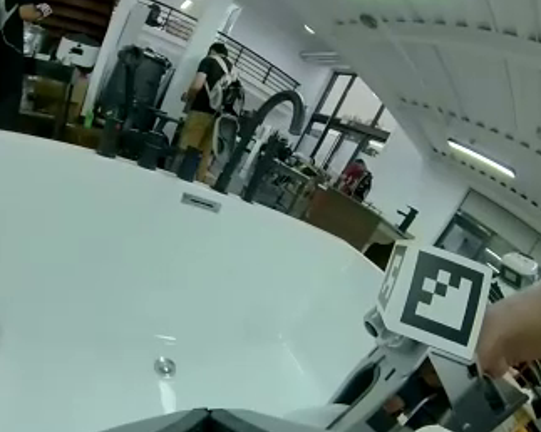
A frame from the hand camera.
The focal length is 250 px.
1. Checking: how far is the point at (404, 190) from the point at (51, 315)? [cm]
633 cm
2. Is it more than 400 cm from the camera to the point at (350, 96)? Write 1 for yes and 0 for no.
1
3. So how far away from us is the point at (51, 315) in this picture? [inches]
17 in
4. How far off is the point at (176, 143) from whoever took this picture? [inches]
105 in
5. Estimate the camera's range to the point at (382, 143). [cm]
653 cm
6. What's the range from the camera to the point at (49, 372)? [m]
0.33 m
